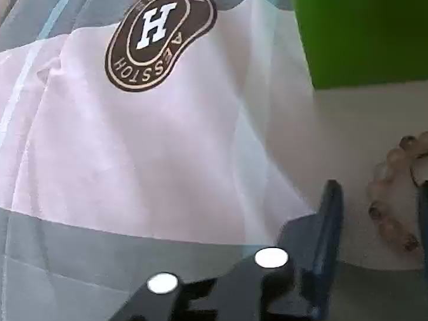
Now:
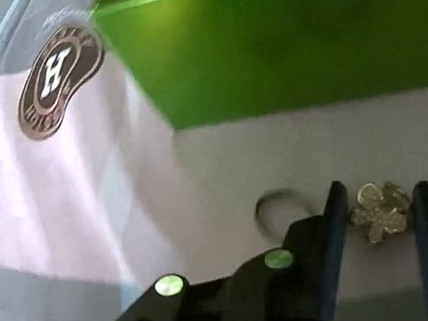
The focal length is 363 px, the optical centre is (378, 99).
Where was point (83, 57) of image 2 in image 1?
[194, 12]
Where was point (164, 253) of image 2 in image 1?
[306, 210]
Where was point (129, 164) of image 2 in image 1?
[261, 119]
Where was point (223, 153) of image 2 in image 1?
[372, 113]
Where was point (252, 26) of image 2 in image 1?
out of view
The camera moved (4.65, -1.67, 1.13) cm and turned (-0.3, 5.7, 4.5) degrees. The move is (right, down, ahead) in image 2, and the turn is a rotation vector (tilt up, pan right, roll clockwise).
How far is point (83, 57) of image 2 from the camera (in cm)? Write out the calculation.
Same point in image 1: (194, 12)
Lens distortion: too large to triangulate
Depth by eye ≈ 15.9 cm
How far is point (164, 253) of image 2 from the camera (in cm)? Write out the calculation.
Same point in image 1: (306, 210)
Lens distortion: too large to triangulate
Depth by eye ≈ 11.2 cm
